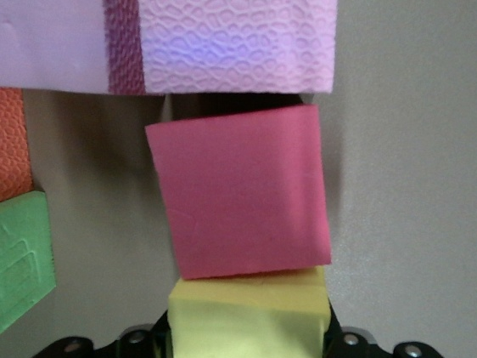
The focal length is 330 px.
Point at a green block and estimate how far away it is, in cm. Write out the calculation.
Pixel: (27, 267)
Opposite edges: (28, 193), (28, 309)
Apparent span = 309 - 193 = 116 px
Actual span ≈ 6.3 cm
Distance from the camera = focal length × actual span / apparent span = 330 × 6.3 / 116 = 17.9 cm
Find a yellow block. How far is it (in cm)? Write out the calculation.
Pixel: (248, 332)
Opposite edges: (171, 330), (325, 330)
Apparent span = 325 - 171 = 154 px
Actual span ≈ 5.7 cm
Distance from the camera = focal length × actual span / apparent span = 330 × 5.7 / 154 = 12.2 cm
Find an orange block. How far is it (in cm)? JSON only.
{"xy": [15, 179], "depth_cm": 16.7}
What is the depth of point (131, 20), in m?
0.100
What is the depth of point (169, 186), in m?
0.117
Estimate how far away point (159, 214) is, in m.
0.184
